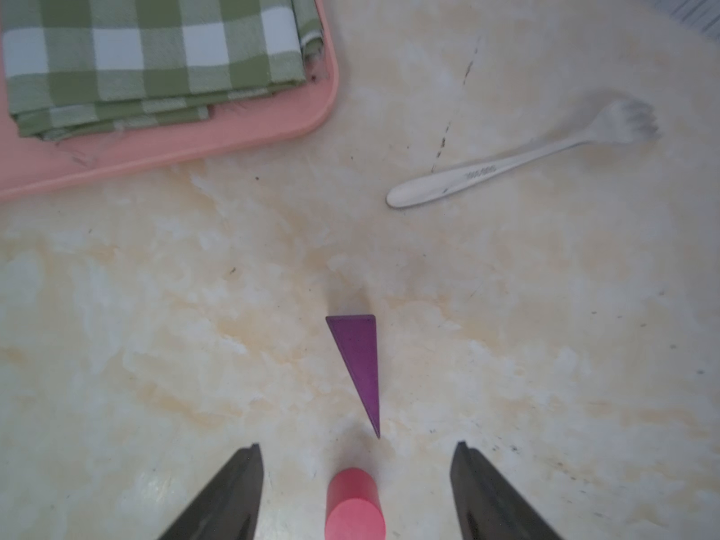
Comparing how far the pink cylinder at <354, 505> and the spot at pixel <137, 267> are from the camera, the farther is the spot at pixel <137, 267>.
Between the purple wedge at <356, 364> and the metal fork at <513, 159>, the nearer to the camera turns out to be the purple wedge.
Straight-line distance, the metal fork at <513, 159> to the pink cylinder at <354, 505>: 206 mm.
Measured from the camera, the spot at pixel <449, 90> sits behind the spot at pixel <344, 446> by 35 mm.
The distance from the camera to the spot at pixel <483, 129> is 205 mm.
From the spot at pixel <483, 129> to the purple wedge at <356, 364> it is 163 mm.
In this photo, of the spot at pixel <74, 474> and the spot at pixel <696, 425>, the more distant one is the spot at pixel <696, 425>.
